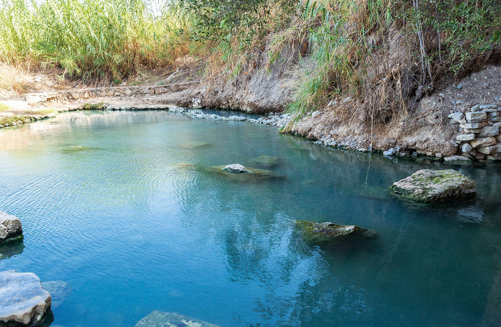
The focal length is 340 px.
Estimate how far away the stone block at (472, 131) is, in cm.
460.5
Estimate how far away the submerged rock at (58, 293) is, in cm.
229.3
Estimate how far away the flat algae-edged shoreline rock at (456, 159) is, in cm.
479.7
